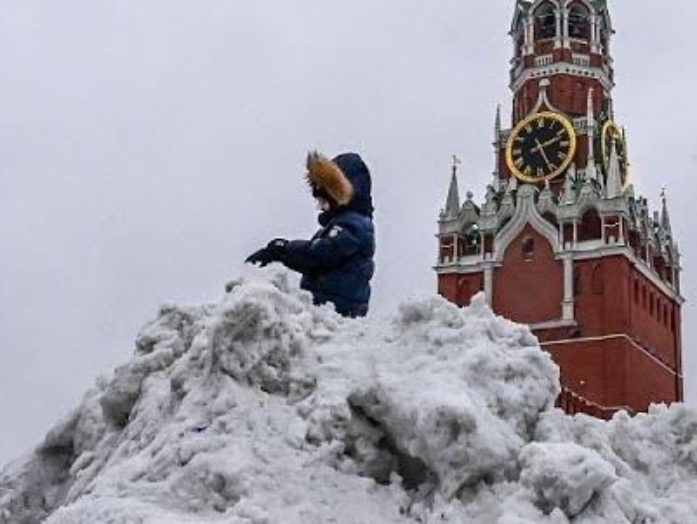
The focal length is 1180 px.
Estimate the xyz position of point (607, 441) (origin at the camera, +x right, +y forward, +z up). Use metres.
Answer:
(2.27, 10.34, -1.57)

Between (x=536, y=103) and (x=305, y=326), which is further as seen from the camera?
(x=536, y=103)

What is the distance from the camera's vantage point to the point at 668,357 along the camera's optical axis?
44278 millimetres

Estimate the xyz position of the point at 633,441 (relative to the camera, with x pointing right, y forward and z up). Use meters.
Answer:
(2.60, 10.74, -1.63)

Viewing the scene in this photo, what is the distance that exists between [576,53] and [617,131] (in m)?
3.70

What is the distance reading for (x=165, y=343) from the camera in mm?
10306

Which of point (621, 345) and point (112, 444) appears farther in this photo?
point (621, 345)

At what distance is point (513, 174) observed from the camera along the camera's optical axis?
45.1 metres

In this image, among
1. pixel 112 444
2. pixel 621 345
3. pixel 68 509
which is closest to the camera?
pixel 68 509

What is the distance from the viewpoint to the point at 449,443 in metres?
8.60

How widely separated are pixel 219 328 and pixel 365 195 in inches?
134

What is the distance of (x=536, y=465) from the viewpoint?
8370 millimetres

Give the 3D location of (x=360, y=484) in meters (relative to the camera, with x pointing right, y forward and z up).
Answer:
(0.09, 8.78, -1.64)

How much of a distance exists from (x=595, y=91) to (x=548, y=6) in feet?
13.7

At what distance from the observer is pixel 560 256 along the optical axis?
41803mm

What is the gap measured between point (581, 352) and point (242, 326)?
32498mm

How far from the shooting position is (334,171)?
38.9 ft

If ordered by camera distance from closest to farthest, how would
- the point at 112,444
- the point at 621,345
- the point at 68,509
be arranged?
the point at 68,509, the point at 112,444, the point at 621,345

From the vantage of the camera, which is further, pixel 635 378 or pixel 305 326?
pixel 635 378

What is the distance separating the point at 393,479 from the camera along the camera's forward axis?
29.6 feet

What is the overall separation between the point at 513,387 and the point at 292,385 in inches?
69.6

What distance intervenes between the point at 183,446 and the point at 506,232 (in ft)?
115

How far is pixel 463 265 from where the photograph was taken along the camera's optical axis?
143ft
